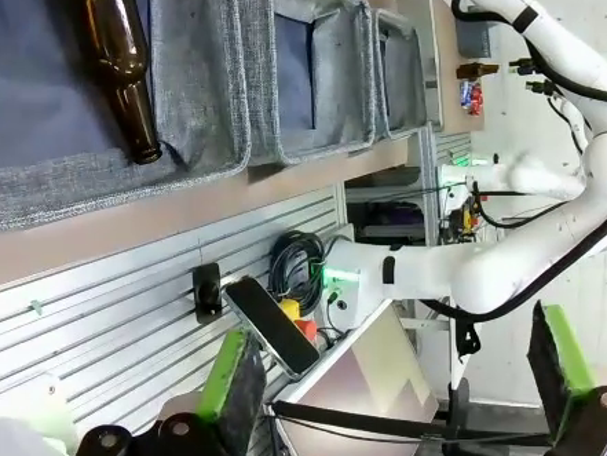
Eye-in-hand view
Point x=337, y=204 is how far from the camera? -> 1.161 metres.
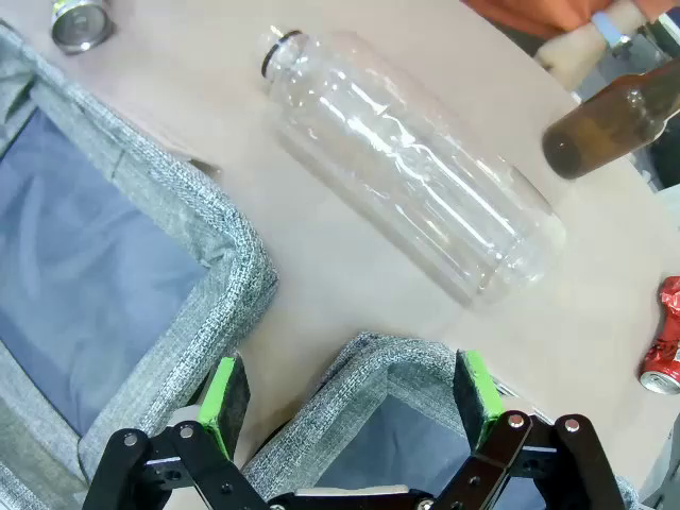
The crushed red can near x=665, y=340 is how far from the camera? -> 0.290 metres.
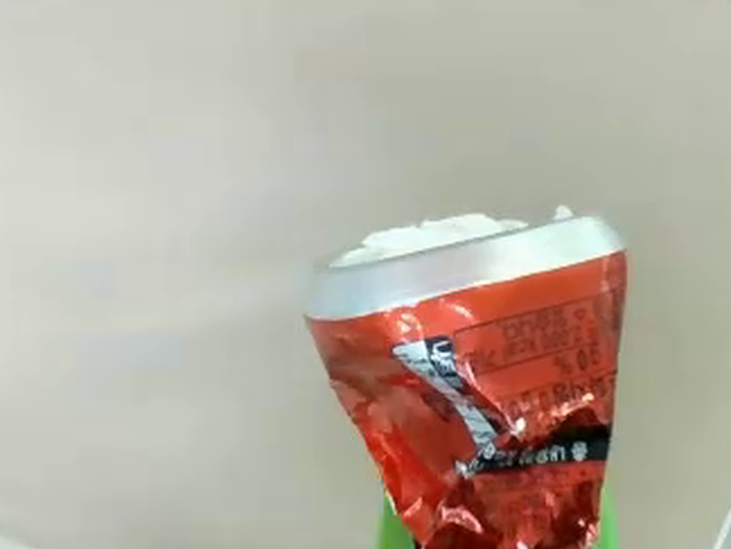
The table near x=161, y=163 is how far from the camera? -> 0.280 metres.
